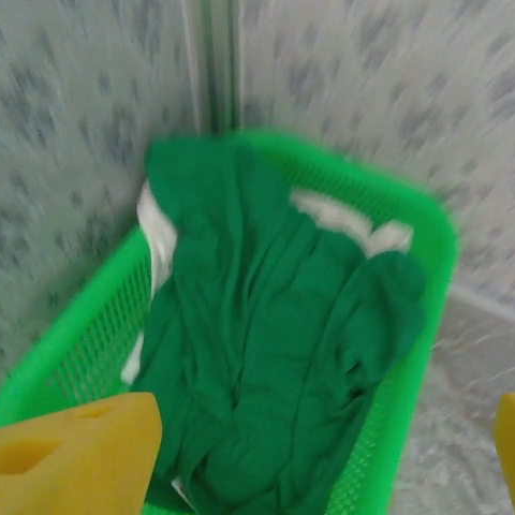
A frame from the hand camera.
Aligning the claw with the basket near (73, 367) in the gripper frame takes 7.5 inches to the left and 5.5 inches down.
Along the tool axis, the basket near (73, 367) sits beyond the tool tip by 7.1 inches.
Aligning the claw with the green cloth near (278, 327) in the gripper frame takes 1.6 inches to the left and 5.7 inches down.
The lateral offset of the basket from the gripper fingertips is 7.5 inches to the left.
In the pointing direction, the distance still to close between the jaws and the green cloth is 9.5 inches.
